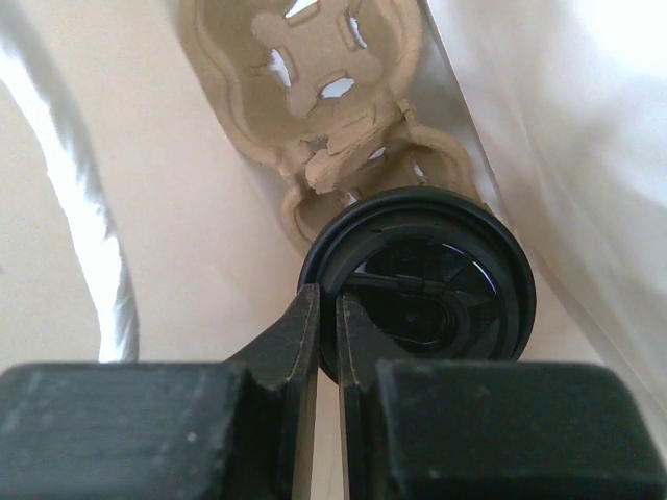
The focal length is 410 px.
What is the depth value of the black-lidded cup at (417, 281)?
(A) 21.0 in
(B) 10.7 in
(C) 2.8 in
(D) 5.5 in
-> D
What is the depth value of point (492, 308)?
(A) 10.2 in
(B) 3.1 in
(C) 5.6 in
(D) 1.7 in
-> C
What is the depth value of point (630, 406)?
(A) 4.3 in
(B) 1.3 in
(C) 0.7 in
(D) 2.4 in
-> B
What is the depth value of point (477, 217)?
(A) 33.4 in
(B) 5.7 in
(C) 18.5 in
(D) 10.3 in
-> B
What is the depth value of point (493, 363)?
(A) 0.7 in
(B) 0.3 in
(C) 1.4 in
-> C
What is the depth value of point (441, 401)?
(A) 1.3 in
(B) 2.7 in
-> A
